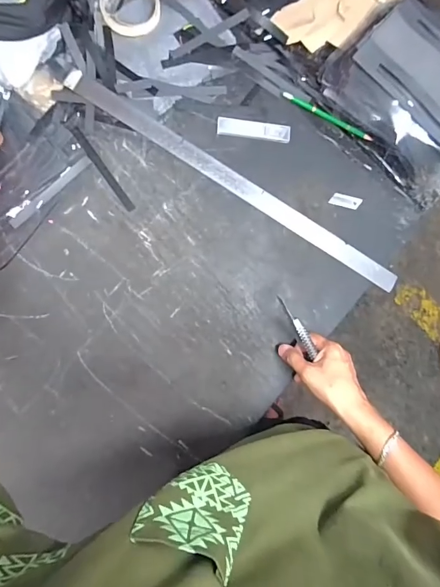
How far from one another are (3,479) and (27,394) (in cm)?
11.3

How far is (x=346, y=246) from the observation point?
623 millimetres

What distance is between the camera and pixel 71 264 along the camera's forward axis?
55.4 centimetres

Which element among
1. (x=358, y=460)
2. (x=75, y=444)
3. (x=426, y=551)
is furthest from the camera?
(x=75, y=444)

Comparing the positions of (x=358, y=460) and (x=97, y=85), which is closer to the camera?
(x=358, y=460)

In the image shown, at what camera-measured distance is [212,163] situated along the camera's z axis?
591 mm

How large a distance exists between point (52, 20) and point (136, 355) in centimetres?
46.6

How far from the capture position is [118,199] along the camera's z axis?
57.1cm

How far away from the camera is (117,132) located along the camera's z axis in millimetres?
573

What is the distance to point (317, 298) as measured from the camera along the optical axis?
2.017ft

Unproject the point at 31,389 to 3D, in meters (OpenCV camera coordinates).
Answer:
(-0.263, 0.134, 0.542)

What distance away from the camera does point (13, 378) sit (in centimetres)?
53.9

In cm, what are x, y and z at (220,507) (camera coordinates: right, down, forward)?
(0.1, 18.7, 34.0)

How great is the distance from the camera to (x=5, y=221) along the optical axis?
53.4 centimetres

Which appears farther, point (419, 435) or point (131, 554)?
point (419, 435)

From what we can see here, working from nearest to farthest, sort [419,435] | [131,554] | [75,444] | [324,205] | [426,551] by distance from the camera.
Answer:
[131,554] → [426,551] → [75,444] → [324,205] → [419,435]

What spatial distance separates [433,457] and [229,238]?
156.5 centimetres

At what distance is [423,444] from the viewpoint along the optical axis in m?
1.64

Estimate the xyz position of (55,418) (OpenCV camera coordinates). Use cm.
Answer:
(-22.9, 17.5, 54.4)

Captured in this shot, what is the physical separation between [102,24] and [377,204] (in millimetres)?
505

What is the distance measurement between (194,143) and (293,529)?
508 mm

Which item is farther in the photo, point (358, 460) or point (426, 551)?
point (358, 460)

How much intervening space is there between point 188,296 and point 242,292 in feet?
0.27
